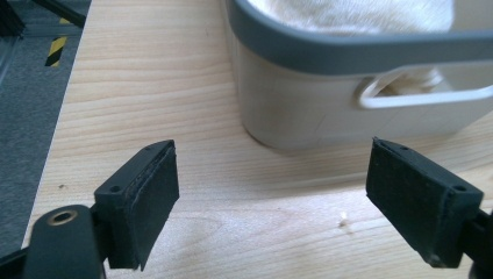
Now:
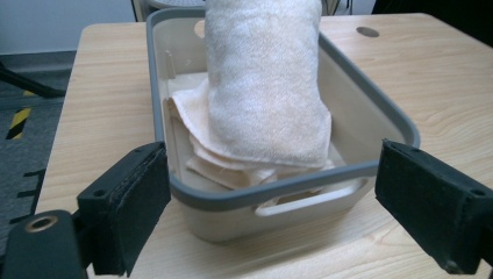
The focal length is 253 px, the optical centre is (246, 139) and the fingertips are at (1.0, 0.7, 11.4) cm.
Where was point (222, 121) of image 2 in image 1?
out of view
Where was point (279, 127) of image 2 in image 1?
out of view
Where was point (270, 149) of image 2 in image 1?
[386, 11]
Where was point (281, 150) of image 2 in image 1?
[403, 15]
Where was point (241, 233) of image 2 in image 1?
[317, 139]
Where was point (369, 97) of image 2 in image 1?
out of view
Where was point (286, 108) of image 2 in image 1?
out of view
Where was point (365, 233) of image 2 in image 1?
[473, 165]
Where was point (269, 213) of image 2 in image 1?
[373, 104]
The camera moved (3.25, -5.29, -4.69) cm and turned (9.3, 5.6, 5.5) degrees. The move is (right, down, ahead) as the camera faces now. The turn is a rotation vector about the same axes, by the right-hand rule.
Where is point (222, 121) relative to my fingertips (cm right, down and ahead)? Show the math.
Match in image 1: out of view, so can't triangulate
Depth ≈ 20.4 cm
Right of the camera = (x - centre x) · depth / focal length = (222 - 246) · 20.4 / 253 = -1.9 cm
Down from the camera = (y - centre y) · depth / focal length = (121 - 139) · 20.4 / 253 = -1.5 cm
Offset = (right, down, depth) - fingertips = (-1.9, -1.5, 20.4) - (1.0, 0.7, 11.4) = (-2.9, -2.2, 9.0) cm
Between the fingers? no
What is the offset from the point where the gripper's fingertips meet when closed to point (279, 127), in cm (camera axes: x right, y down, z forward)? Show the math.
Match in image 1: out of view, so can't triangulate
Depth ≈ 18.7 cm
Right of the camera = (x - centre x) · depth / focal length = (279 - 246) · 18.7 / 253 = 2.4 cm
Down from the camera = (y - centre y) · depth / focal length = (127 - 139) · 18.7 / 253 = -0.9 cm
Offset = (right, down, depth) - fingertips = (2.4, -0.9, 18.7) - (1.0, 0.7, 11.4) = (1.4, -1.6, 7.3) cm
Between the fingers? no
